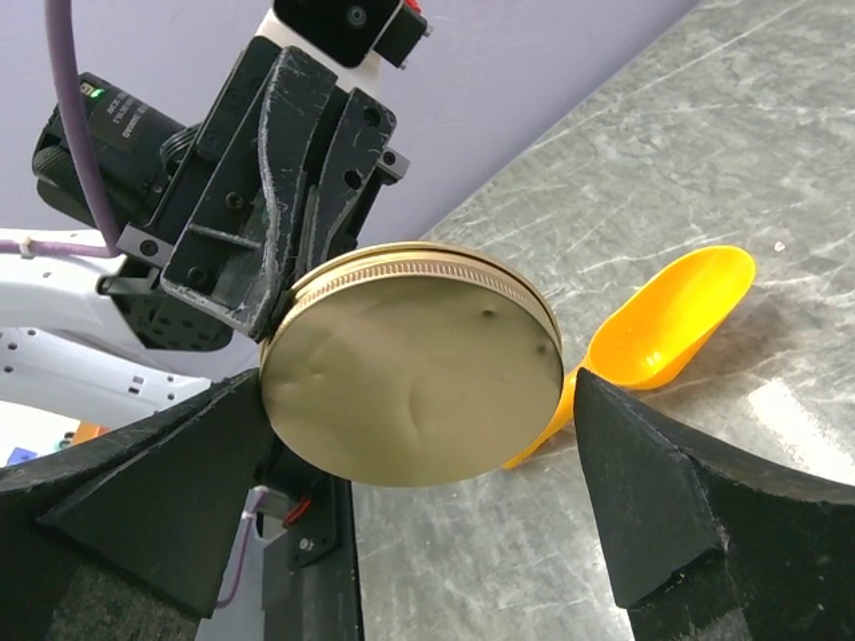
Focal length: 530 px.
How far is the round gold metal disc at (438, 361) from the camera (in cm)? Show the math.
Physical size ≈ 7.6 cm
Endpoints: (261, 375), (560, 353)
Size in the image = sqrt((560 - 261)^2 + (375 - 353)^2) = 300 px
Distance = focal length * physical size / size in the image = 530 * 7.6 / 300 = 13.4 cm
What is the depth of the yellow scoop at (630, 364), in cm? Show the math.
Physical size ≈ 5.6 cm
Endpoints: (597, 331), (654, 388)
Size in the image = sqrt((654 - 597)^2 + (388 - 331)^2) = 81 px
Distance = focal length * physical size / size in the image = 530 * 5.6 / 81 = 36.6 cm
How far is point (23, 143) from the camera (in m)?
0.561
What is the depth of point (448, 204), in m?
0.726
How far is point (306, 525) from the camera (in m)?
0.533
